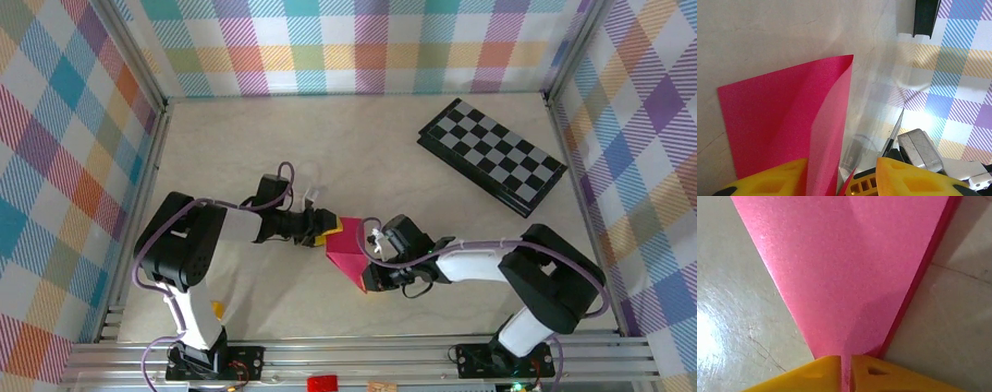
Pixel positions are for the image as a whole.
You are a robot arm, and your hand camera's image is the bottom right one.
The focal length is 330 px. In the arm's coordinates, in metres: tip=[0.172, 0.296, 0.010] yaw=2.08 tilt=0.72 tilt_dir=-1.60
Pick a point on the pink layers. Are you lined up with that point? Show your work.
Pink layers: at (853, 216)
Where the gripper would land if lowered straight down: (852, 369)
Error right in the image ≈ 0.004 m
Error up in the image ≈ 0.045 m
Image right, in the arm's axes = (cos(yaw), sin(yaw)) = (cos(2.08), sin(2.08)) = (-0.487, 0.873)
Image up, in the arm's axes = (-sin(yaw), cos(yaw)) = (-0.873, -0.487)
Move = error right · image right + error up · image up = 0.004 · (-0.487, 0.873) + 0.045 · (-0.873, -0.487) = (-0.041, -0.018) m
New position = tip + move = (0.172, 0.296) + (-0.041, -0.018) = (0.131, 0.278) m
Distance to move = √((-0.041)² + (-0.018)²) = 0.045 m
Lined up (within 0.02 m)? 0.045 ≥ 0.02, so no
